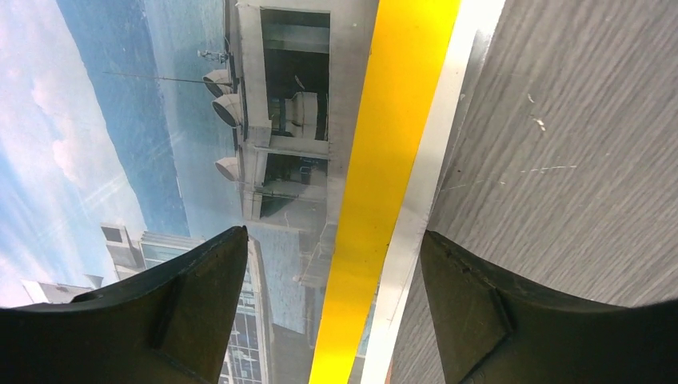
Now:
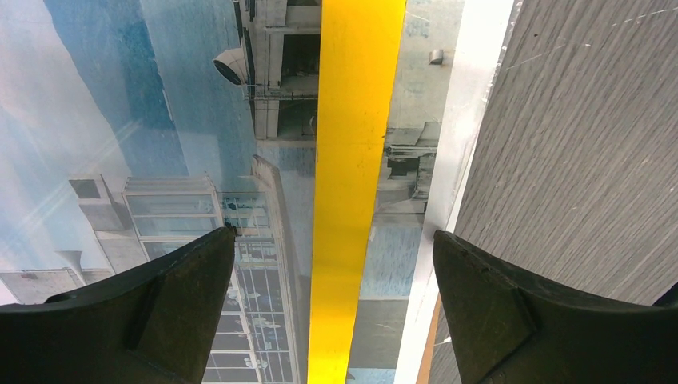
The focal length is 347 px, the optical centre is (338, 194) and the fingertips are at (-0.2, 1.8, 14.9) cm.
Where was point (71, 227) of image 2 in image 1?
[98, 259]
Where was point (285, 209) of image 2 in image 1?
[263, 272]
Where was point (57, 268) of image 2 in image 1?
[84, 286]
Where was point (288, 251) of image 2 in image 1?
[264, 303]
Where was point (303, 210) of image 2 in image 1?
[277, 275]
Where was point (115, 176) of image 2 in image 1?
[135, 229]
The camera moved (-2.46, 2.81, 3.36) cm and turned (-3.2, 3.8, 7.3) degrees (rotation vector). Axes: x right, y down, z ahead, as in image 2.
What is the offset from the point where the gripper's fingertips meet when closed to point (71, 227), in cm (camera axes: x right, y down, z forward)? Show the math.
In image 1: (98, 259)
Lens distortion: small
With the camera's turn undone = (98, 259) rotated by (3.2, -3.8, -7.3) degrees = (75, 274)
Parallax in y = 274 - 227 = 47 px
Pixels from centre = 274 - 194 = 80 px
Depth = (focal length · move down - pixels from centre · move ahead) / parallax = (347 · 2.81 - 80 · 3.36) / 47 = (975.07 - 268.8) / 47 = 706.27 / 47 = 15.0 cm
Right of the camera ≈ -11.7 cm
Down from the camera ≈ 1.5 cm
From the fingertips = (right, down, depth) - fingertips = (-11.7, 1.5, 15.0) - (-0.2, 1.8, 14.9) = (-11.5, -0.3, 0.1) cm
Between the fingers? no
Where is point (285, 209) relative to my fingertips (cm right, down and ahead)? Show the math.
In image 1: (263, 272)
Lens distortion: small
With the camera's turn undone = (263, 272) rotated by (3.2, -3.8, -7.3) degrees = (249, 263)
Parallax in y = 263 - 209 = 54 px
Pixels from centre = 263 - 194 = 69 px
Depth = (focal length · move down - pixels from centre · move ahead) / parallax = (347 · 2.81 - 69 · 3.36) / 54 = (975.07 - 231.84) / 54 = 743.23 / 54 = 13.8 cm
Right of the camera = (x - centre x) · depth / focal length = (285 - 338) · 13.8 / 347 = -2.1 cm
Down from the camera = (y - centre y) · depth / focal length = (209 - 194) · 13.8 / 347 = 0.6 cm
From the fingertips = (right, down, depth) - fingertips = (-2.1, 0.6, 13.8) - (-0.2, 1.8, 14.9) = (-1.9, -1.2, -1.1) cm
Between the fingers? maybe
